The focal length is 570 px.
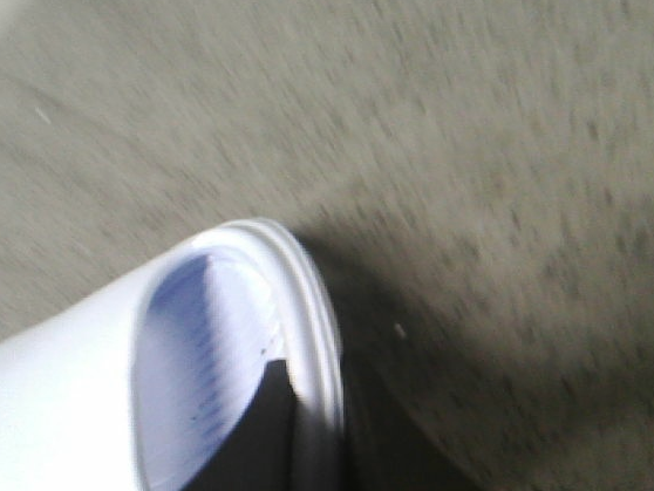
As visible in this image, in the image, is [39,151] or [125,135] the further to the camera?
[39,151]

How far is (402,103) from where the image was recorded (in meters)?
0.20

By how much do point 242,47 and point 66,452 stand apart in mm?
192

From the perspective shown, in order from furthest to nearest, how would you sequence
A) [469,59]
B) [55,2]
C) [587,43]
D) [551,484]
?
[55,2]
[469,59]
[587,43]
[551,484]

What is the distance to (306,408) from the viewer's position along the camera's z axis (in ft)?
0.31

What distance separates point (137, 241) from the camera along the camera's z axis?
10.59 inches

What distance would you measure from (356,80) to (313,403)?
15.2 centimetres

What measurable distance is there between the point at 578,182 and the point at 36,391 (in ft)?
0.52

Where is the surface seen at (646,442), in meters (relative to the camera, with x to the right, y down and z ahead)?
(0.070, 0.043, 0.128)

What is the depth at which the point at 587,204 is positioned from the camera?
0.15 metres

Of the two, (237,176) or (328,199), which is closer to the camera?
(328,199)

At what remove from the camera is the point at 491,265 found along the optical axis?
0.530ft

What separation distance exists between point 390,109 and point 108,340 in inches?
4.70

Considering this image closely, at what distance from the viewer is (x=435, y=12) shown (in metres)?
0.20

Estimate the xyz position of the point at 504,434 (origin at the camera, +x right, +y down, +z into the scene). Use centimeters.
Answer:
(4.5, 4.7, 14.6)

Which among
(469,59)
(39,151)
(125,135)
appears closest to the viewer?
(469,59)

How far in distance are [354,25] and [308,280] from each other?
14.9 centimetres

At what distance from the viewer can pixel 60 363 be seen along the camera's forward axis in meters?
0.16

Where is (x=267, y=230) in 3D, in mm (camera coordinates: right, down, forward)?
(-13, -3, 129)

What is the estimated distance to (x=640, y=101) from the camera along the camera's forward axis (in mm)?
152

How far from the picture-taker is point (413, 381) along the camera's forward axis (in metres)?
0.17

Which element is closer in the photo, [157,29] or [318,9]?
[318,9]

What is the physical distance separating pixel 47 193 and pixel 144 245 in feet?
0.38
